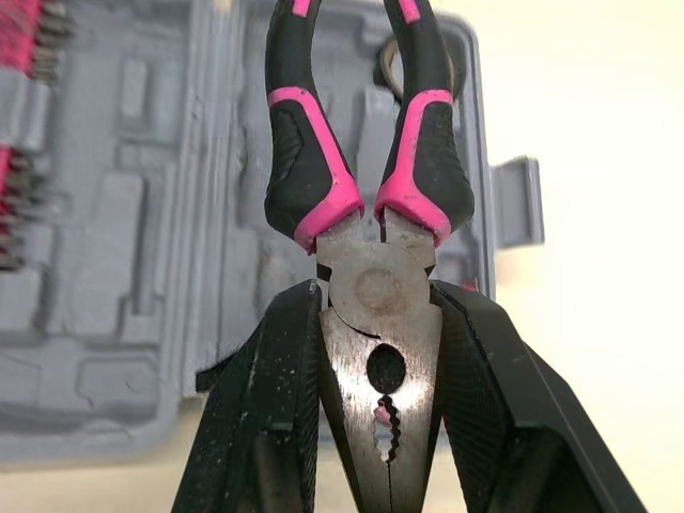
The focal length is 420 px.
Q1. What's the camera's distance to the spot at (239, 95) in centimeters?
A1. approximately 17.7cm

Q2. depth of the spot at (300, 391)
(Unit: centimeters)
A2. approximately 6.2cm

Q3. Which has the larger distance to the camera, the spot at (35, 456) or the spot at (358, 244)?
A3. the spot at (35, 456)

